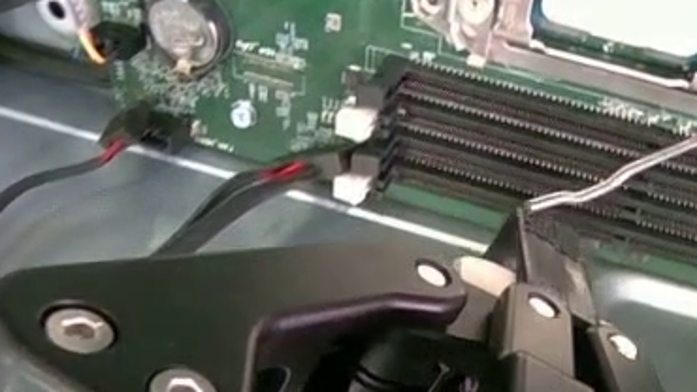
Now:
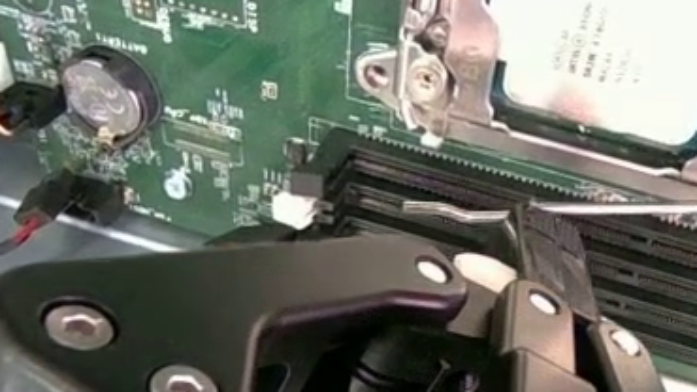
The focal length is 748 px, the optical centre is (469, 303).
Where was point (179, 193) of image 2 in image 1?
[244, 122]
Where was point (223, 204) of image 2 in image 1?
[283, 132]
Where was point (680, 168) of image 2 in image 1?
[690, 80]
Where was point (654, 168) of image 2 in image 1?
[668, 80]
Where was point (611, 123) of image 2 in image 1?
[632, 39]
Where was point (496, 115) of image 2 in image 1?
[534, 34]
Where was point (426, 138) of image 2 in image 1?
[471, 59]
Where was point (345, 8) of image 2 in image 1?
out of view
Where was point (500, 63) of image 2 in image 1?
out of view
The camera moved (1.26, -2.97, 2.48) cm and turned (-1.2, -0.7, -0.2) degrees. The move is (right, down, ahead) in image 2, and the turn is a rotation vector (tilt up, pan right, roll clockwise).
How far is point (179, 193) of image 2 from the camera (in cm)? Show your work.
Match in image 1: (244, 122)
Lens distortion: small
Corrected for the turn = (244, 122) rotated by (1.2, 0.7, 0.2) degrees = (253, 105)
Parallax in y = 105 - 193 = -88 px
Pixels from centre = 105 - 303 = -198 px
Depth = (focal length × move down - pixels from centre × move ahead) / parallax = (748 × (-2.97) - (-198) × 2.48) / (-88) = (-2221.56 - (-491.04)) / (-88) = -1730.52 / (-88) = 19.7 cm
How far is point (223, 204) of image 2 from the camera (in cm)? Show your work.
Match in image 1: (283, 132)
Lens distortion: small
Corrected for the turn = (283, 132) rotated by (1.2, 0.7, 0.2) degrees = (292, 115)
Parallax in y = 115 - 204 = -89 px
Pixels from centre = 115 - 303 = -188 px
Depth = (focal length × move down - pixels from centre × move ahead) / parallax = (748 × (-2.97) - (-188) × 2.48) / (-89) = (-2221.56 - (-466.24)) / (-89) = -1755.32 / (-89) = 19.7 cm
